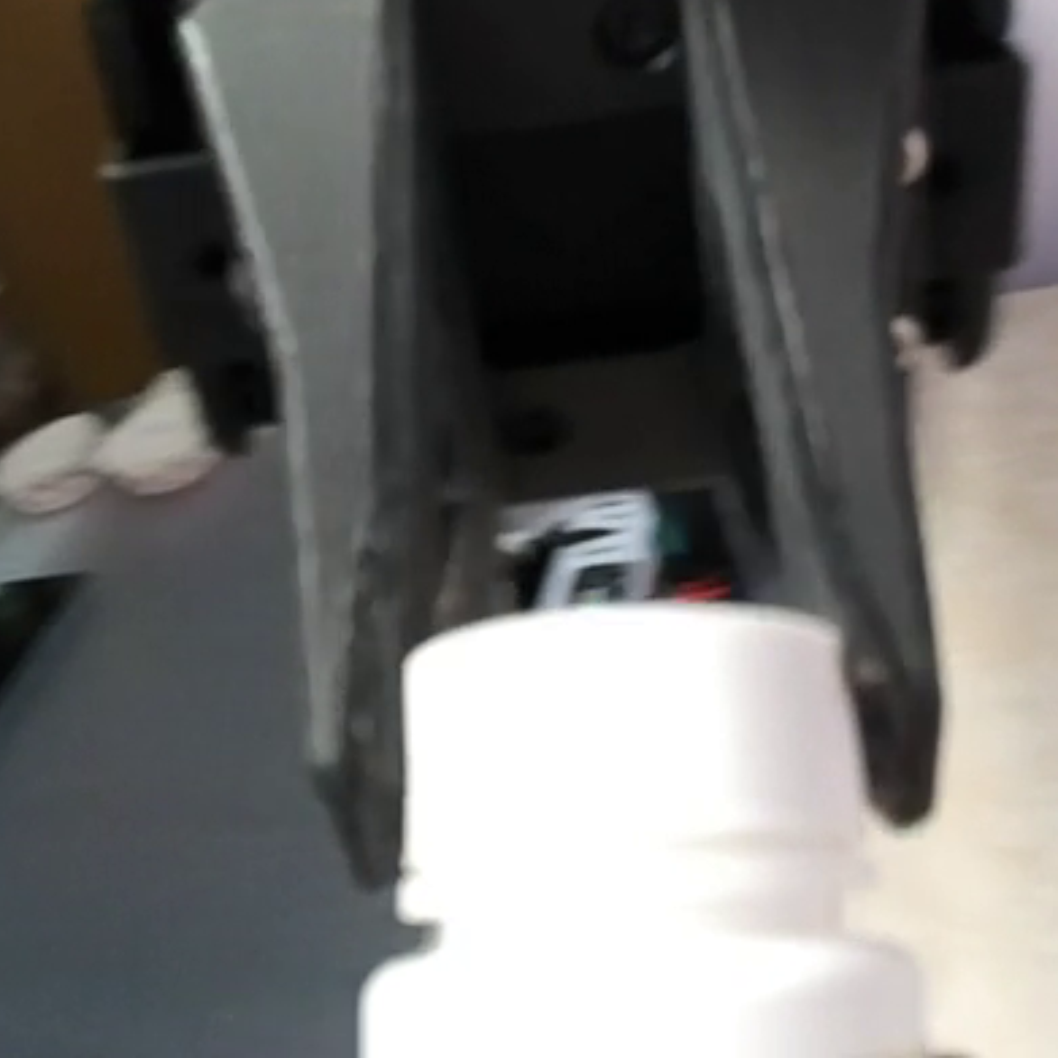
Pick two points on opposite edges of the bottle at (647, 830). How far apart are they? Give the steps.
Physical span ≈ 2.7 cm
Edges: (407, 830), (861, 830)
Span in the image = 861 - 407 = 454 px
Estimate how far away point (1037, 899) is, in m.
0.386
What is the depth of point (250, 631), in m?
0.620
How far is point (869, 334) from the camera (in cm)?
9.9
